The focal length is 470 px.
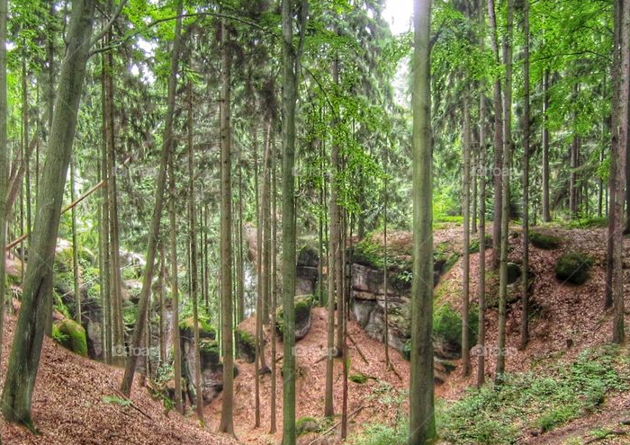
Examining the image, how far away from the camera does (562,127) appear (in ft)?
49.4

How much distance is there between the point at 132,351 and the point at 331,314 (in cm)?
533

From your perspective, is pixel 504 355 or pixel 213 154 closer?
pixel 504 355

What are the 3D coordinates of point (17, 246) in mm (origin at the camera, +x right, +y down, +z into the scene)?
(-13039, 1052, 20218)

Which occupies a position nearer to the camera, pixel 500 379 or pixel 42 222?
pixel 42 222

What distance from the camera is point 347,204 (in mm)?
8010

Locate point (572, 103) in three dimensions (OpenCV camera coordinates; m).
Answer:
(6.36, -2.95, 11.84)

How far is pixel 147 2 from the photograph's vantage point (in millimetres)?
9528

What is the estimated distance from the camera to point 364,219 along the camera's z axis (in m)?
19.9

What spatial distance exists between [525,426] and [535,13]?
8590 mm

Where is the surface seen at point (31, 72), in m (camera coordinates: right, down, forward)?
(-7.19, -3.80, 11.55)

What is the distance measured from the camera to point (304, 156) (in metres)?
12.9

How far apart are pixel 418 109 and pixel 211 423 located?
14.7 m

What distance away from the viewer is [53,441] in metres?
6.81

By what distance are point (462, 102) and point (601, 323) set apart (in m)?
6.82

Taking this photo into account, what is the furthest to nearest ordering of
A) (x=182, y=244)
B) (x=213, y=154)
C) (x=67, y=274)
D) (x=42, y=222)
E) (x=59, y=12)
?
(x=182, y=244) → (x=67, y=274) → (x=213, y=154) → (x=59, y=12) → (x=42, y=222)

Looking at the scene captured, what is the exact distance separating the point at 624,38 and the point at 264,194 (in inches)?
392

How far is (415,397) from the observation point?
759 cm

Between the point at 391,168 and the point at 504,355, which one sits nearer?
the point at 504,355

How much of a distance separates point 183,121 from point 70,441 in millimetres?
9128

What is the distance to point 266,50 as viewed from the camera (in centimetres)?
952

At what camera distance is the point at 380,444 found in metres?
8.82

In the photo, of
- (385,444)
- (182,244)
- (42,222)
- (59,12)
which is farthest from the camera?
(182,244)
